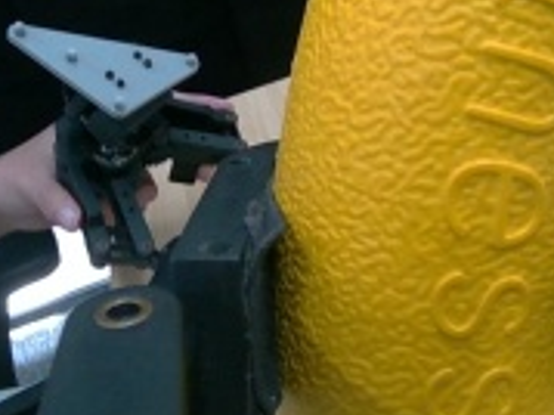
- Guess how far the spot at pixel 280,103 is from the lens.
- ~61.4 centimetres.
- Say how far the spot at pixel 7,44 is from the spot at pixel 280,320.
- ~131.6 centimetres.
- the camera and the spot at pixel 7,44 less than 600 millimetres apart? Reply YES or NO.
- NO.
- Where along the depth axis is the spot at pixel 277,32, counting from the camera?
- ~137.7 centimetres.
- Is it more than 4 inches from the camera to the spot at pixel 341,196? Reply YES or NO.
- NO.
